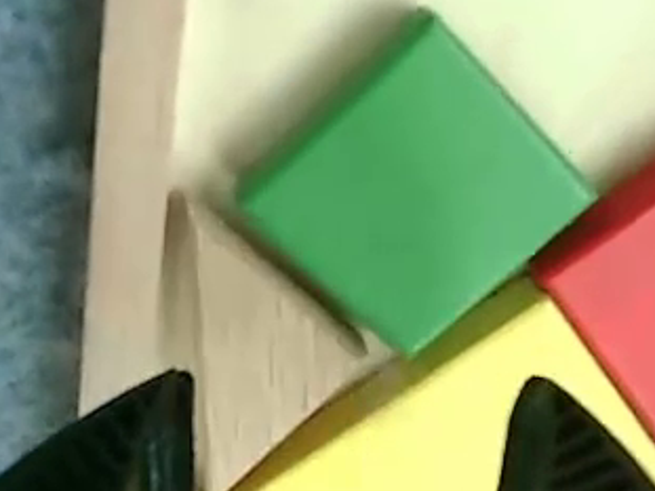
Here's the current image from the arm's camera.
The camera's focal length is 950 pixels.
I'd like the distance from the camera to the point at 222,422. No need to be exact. 0.14 meters
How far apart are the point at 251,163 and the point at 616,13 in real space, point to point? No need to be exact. 0.05 meters
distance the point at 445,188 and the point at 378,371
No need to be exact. 0.03 meters
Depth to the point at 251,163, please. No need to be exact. 0.13 meters
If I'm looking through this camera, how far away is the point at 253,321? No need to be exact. 0.13 meters
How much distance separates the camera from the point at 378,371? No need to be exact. 0.14 meters
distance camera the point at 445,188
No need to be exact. 0.13 meters
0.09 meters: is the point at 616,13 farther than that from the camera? yes
